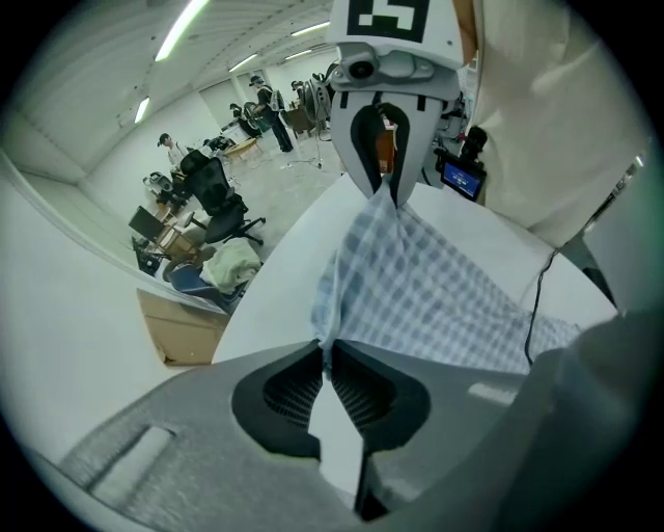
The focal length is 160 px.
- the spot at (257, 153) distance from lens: 3.38 metres
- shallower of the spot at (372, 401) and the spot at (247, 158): The spot at (372, 401)
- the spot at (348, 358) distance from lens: 0.09 metres
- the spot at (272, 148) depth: 3.32 metres
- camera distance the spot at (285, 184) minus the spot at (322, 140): -0.62 metres
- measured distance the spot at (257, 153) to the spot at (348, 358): 4.79 metres
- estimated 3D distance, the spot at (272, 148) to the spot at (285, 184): 2.15 metres
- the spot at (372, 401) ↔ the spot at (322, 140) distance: 3.90 metres
